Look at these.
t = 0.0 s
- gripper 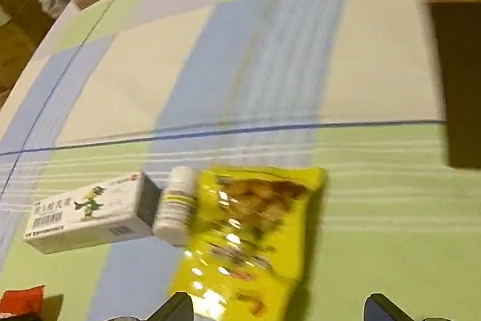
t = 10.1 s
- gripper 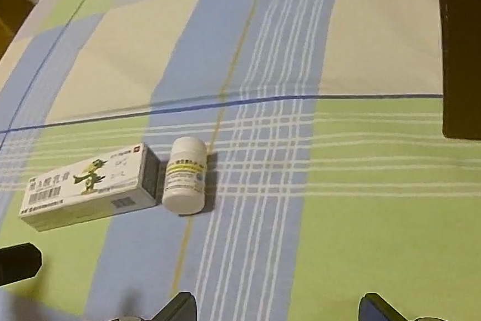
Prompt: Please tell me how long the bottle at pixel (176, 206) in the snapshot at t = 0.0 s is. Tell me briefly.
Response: Best guess, 5.2 cm.

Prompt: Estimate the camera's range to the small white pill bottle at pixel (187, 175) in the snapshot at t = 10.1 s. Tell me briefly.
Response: About 26.0 cm.

